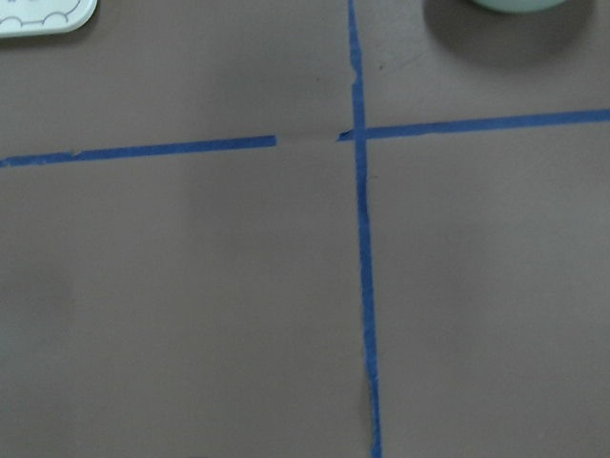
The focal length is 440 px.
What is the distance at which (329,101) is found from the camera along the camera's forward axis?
38.2 centimetres

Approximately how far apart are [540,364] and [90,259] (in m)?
0.39

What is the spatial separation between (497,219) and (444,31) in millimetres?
166

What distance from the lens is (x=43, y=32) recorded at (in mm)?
427

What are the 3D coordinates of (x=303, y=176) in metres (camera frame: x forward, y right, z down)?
(0.378, -0.002, -0.043)

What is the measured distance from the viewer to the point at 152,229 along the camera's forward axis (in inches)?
15.42

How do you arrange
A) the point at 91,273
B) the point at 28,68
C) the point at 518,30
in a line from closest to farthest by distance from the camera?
the point at 518,30 < the point at 91,273 < the point at 28,68

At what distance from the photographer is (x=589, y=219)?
1.121 feet

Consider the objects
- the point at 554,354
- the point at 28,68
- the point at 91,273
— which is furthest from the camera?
the point at 28,68

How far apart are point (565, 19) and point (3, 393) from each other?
584mm

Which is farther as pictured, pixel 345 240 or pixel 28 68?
pixel 28 68

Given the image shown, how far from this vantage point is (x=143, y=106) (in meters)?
0.41

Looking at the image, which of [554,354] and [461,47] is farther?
[461,47]

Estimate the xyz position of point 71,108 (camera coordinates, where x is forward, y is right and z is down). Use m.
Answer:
(0.417, -0.223, -0.113)

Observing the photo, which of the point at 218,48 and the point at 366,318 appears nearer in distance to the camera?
the point at 366,318

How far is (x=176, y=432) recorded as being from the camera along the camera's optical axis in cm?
36.9

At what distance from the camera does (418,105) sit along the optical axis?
371mm

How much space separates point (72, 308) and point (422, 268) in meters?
0.31

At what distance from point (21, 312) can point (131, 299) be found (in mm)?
108

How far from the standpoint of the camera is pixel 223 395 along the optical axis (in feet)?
1.20

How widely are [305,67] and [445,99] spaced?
0.12 meters

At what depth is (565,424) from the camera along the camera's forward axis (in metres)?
0.33

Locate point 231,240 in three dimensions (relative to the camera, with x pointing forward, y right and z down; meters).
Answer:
(0.380, -0.065, 0.012)
